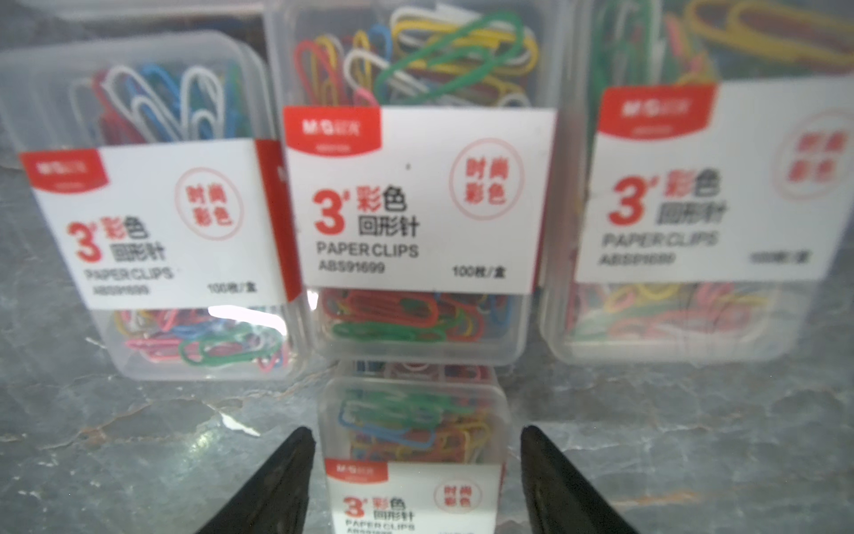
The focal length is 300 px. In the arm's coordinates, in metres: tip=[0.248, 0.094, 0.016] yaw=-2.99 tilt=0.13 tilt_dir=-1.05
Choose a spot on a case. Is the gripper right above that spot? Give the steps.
Case: at (680, 323)
Going straight down, the gripper lands at: (420, 436)
Offset right in the image: about 0.056 m
Offset up in the image: about 0.047 m
Image right, in the arm's axes = (cos(yaw), sin(yaw)) = (cos(-2.99), sin(-2.99)) = (-0.989, -0.151)
Image up, in the arm's axes = (-sin(yaw), cos(yaw)) = (0.151, -0.989)
Move = offset right * image right + offset up * image up = 0.056 * (-0.989, -0.151) + 0.047 * (0.151, -0.989) = (-0.048, -0.055) m
Target = tip + move = (0.248, 0.094) + (-0.048, -0.055) = (0.200, 0.039) m
Length of the move = sqrt((-0.048)^2 + (-0.055)^2) = 0.073 m
Lined up (within 0.02 m)? 0.073 >= 0.02, so no
